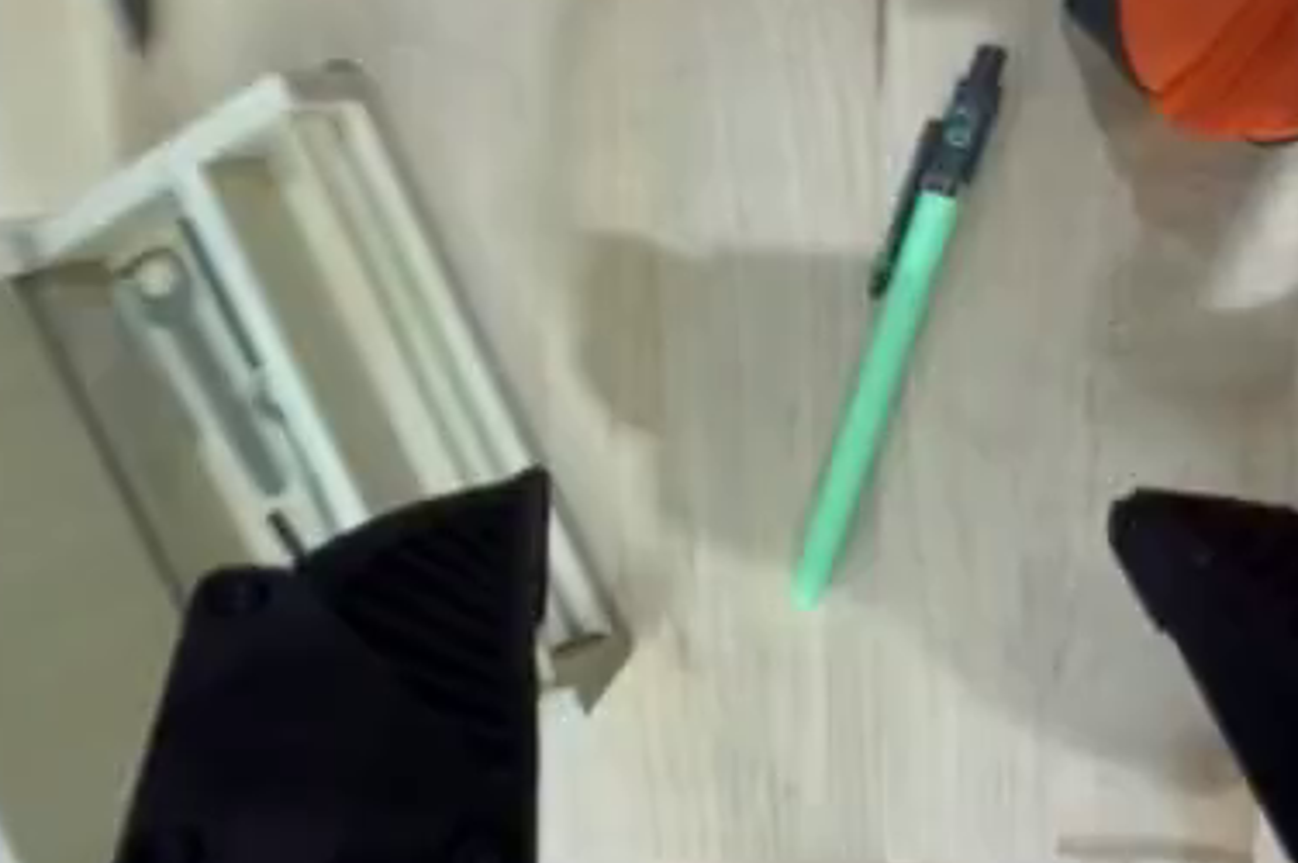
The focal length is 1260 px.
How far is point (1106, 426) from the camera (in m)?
0.303
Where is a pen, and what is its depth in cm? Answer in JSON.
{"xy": [895, 329], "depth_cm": 30.9}
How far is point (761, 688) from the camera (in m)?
0.352
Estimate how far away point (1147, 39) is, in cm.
24.9
